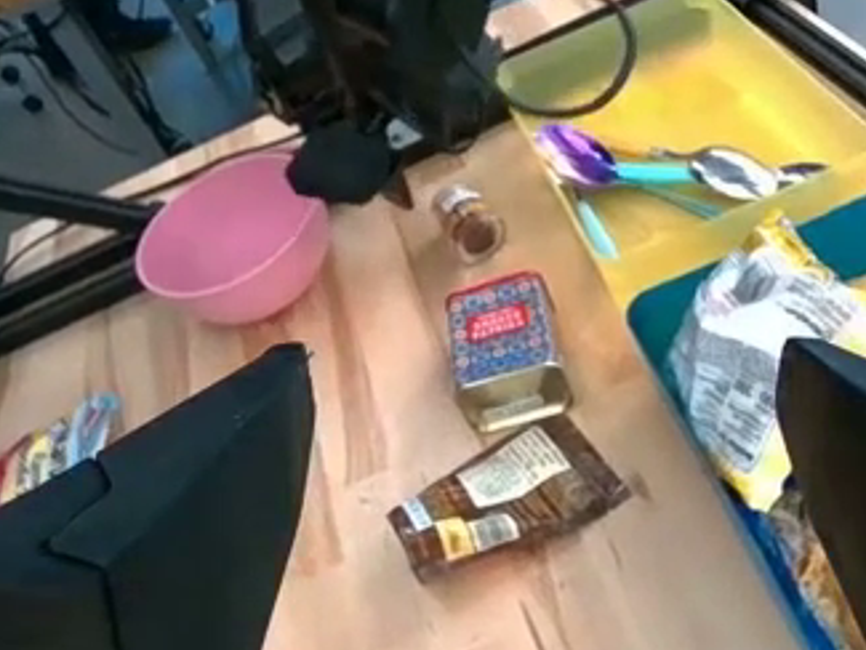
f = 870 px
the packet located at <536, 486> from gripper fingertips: 39.6 cm
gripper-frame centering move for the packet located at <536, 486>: 1.9 cm to the right, 24.5 cm down
